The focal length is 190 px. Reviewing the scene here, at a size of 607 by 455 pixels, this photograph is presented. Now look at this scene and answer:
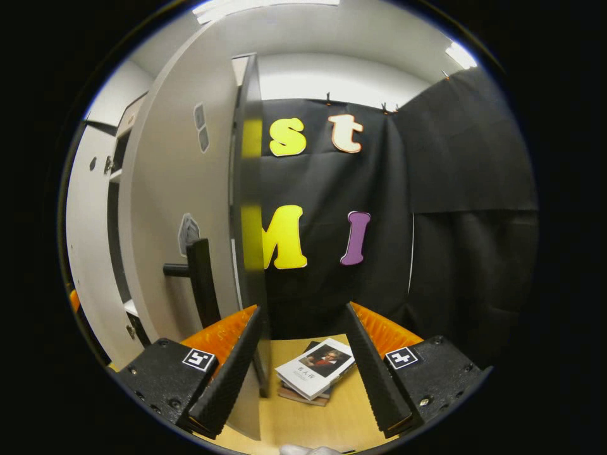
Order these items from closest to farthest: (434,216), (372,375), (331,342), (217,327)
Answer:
(372,375)
(217,327)
(331,342)
(434,216)

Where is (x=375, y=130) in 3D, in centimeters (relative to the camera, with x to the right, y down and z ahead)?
(42.4, -66.1, 91.8)

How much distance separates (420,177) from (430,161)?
0.131 meters

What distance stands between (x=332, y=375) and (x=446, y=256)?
0.773 m

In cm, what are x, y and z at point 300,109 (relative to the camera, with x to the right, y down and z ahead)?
(-1.2, -73.9, 84.0)

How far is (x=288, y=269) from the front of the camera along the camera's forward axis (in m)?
0.884

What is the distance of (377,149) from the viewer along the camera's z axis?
916 mm

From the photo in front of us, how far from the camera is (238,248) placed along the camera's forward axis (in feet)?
1.047

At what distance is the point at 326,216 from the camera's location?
0.900 m

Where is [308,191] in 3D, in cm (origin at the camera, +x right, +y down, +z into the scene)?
(2.5, -19.2, 87.9)

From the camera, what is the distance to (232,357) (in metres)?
0.072

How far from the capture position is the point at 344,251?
921mm

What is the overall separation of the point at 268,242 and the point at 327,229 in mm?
282

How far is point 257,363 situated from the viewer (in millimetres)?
317

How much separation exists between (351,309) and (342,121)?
107.4cm

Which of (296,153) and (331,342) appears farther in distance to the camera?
(296,153)

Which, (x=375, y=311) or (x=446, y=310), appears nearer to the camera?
(x=446, y=310)

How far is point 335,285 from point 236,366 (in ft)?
2.992

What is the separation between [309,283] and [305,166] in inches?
25.27

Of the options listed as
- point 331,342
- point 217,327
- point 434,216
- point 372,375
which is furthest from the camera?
point 434,216

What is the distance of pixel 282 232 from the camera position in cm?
87.2

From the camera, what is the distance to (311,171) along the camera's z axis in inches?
34.61

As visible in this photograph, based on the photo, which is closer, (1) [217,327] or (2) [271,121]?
(1) [217,327]
